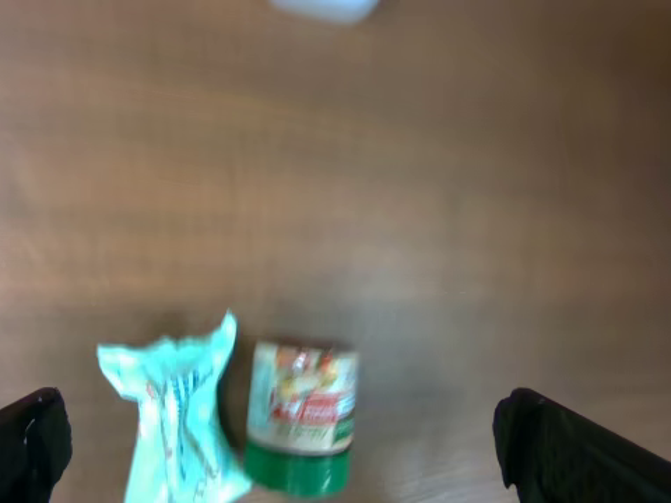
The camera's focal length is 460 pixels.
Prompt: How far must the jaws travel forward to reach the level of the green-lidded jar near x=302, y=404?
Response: About 13 centimetres along the axis.

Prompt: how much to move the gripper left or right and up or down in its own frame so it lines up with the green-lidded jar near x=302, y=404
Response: Go 1 centimetre to the right and 13 centimetres down.

